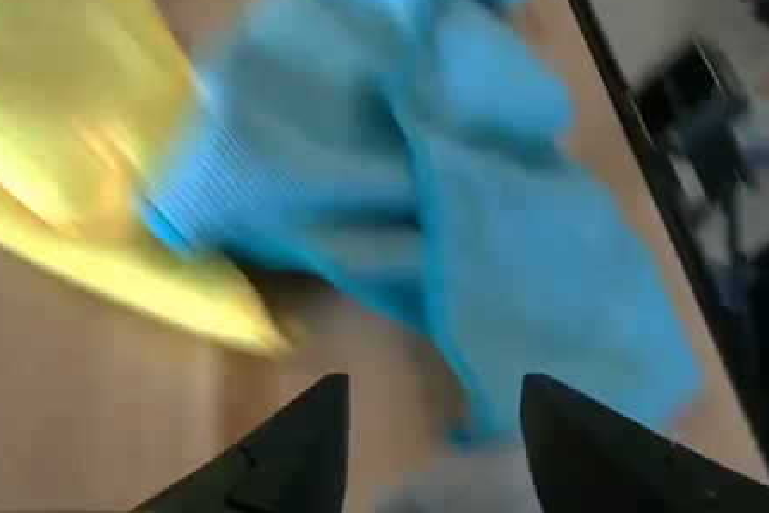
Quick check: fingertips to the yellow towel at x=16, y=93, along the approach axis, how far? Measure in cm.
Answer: 6.3 centimeters.
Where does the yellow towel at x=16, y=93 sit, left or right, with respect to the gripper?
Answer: Confirmed: left.
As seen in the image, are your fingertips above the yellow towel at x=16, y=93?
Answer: No.
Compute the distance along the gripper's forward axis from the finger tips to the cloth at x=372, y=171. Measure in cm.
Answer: 7.9 centimeters.
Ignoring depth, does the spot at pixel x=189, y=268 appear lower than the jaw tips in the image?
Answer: No.
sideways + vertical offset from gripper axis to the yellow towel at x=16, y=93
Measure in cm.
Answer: You'd move 11.2 centimeters to the left and 5.8 centimeters up.
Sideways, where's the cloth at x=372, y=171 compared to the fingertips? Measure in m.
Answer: About 0.017 meters to the left.
